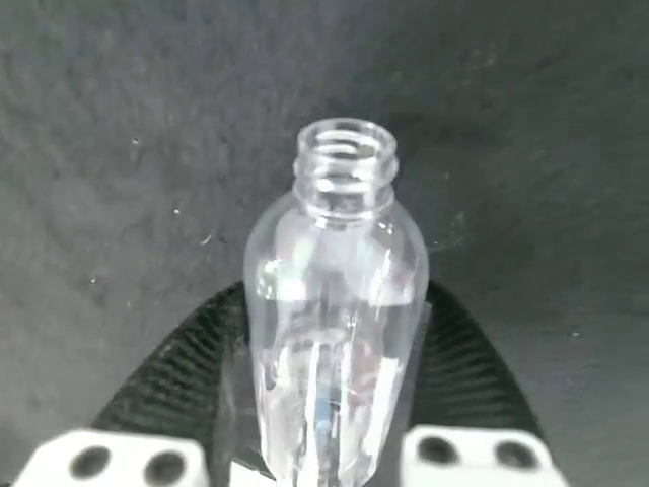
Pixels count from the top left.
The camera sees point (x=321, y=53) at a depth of 3.7 inches.
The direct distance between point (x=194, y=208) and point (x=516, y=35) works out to 3.4 inches.
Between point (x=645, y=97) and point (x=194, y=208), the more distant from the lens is point (x=194, y=208).
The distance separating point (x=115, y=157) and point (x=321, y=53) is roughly 2.4 inches.
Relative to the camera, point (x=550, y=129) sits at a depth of 3.8 inches.
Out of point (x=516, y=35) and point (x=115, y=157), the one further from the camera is point (x=115, y=157).
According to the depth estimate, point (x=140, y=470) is 2.9 inches from the camera.
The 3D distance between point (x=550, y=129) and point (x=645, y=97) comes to 0.7 inches.
